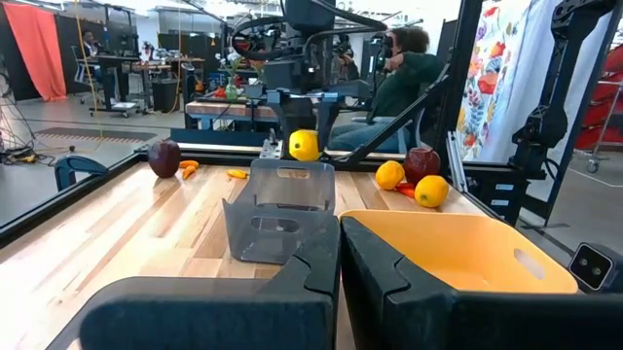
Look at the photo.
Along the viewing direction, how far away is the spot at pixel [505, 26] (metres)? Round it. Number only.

3.3

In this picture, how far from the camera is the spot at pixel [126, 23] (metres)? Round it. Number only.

4.5

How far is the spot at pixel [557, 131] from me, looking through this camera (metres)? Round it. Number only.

0.8

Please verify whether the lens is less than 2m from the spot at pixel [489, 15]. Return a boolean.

False

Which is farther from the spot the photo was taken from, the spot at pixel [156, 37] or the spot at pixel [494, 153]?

spot at pixel [156, 37]

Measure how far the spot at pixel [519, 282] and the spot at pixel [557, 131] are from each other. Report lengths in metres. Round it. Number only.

0.6

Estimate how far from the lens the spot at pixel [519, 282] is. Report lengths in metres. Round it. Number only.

0.3

